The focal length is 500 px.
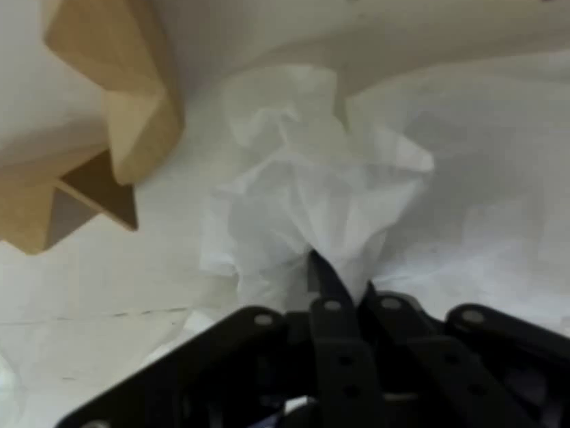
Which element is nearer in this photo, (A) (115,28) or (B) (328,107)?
(A) (115,28)

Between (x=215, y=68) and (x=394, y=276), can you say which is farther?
(x=394, y=276)

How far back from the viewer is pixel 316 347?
0.102 m

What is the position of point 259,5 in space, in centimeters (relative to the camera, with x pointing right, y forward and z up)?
(-0.7, 13.0, 5.4)

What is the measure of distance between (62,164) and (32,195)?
0.012 meters

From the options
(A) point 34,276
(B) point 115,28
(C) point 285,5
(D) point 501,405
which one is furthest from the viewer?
(A) point 34,276

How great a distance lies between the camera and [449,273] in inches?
6.74

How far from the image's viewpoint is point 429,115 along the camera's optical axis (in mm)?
146

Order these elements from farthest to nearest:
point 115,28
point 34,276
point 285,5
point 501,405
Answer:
point 34,276 → point 285,5 → point 115,28 → point 501,405

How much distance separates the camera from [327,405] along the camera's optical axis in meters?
0.084

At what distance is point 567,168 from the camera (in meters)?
0.159

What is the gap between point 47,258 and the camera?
0.554 feet

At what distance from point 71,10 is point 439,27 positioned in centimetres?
9.2

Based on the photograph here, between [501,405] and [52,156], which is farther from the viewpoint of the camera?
[52,156]

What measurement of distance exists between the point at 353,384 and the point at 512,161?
9.8cm

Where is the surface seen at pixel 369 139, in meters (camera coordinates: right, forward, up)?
(0.024, 0.144, 0.021)

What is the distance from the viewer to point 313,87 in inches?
5.53

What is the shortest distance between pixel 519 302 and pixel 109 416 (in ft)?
0.501

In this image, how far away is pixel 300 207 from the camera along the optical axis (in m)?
0.149

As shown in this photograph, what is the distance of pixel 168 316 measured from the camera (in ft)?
0.609

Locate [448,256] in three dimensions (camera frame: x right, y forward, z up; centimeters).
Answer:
(5.3, 16.8, -1.4)

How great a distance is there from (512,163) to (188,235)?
10.4 cm

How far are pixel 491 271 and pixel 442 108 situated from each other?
6.3 centimetres
